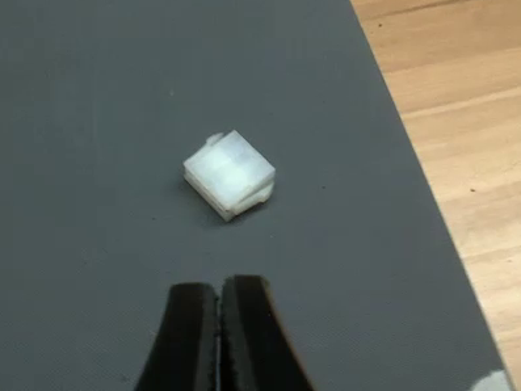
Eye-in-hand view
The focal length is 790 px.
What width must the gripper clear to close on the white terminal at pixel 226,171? 2.8 centimetres
